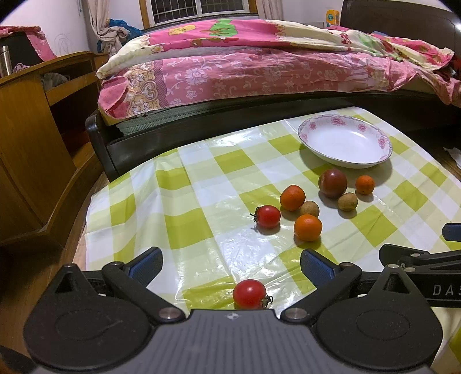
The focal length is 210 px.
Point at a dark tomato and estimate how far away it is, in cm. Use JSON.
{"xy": [266, 216], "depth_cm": 24.8}
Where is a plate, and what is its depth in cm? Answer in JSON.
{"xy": [343, 140], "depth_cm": 37.0}
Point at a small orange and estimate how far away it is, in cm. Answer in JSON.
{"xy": [308, 226], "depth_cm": 22.6}
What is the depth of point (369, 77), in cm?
43.9
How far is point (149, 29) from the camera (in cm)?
193.2
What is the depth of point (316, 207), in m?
0.25
